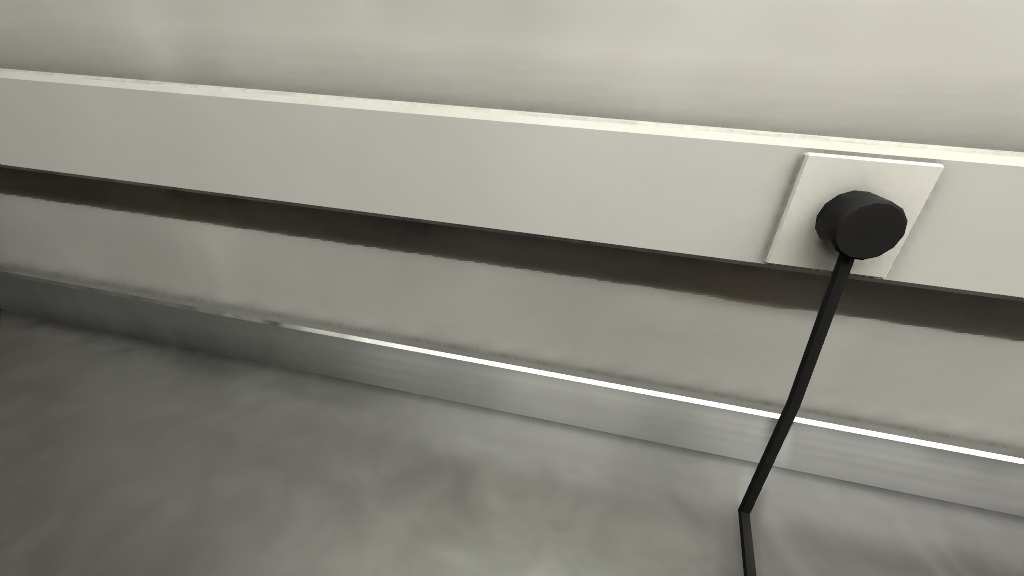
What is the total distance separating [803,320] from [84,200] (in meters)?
0.690

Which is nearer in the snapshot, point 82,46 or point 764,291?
point 764,291

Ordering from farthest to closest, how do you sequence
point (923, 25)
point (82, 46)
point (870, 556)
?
1. point (82, 46)
2. point (870, 556)
3. point (923, 25)

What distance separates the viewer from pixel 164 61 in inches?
13.34

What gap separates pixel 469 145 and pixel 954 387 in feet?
1.361

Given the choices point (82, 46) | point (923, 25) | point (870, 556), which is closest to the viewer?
point (923, 25)

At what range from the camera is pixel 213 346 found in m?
0.461

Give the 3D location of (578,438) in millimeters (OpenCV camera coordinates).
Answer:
(63, 143, 390)

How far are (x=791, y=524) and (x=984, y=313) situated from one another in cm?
20.8

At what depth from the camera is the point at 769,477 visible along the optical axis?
0.364m

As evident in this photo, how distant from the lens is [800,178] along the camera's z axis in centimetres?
23.5

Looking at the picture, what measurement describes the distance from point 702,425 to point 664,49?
305mm

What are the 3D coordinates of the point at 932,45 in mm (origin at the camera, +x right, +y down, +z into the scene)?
(242, -140, 236)

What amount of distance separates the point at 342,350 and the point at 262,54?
0.267 metres

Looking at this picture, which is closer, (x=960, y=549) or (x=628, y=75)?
(x=628, y=75)

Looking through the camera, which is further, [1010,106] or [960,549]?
[960,549]

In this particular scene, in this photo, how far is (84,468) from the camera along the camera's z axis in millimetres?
331

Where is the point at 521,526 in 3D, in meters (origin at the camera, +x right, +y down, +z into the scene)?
(0.007, 0.181, 0.310)

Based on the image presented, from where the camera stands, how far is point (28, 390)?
40.2cm

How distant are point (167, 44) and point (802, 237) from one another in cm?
49.2

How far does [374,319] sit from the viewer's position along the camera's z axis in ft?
1.356

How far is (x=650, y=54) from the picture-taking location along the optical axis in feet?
0.874

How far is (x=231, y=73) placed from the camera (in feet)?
1.087
